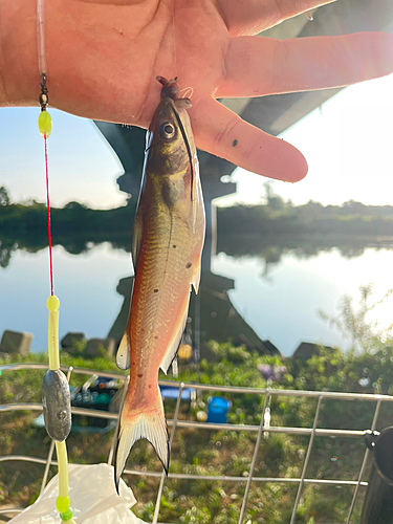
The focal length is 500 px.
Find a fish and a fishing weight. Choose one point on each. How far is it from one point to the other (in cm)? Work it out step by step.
Fish: pixel (161, 271), depth ≈ 18.3 cm
Fishing weight: pixel (57, 405), depth ≈ 19.1 cm
Gap across the image ≈ 6.6 cm
Depth gap = 19.1 − 18.3 = 0.8 cm
Total distance = √(gap across the image² + depth gap²) = √(6.6² + 0.8²) = 6.6 cm
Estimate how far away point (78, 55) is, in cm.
19.8
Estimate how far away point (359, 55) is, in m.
0.201
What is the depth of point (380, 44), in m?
0.200
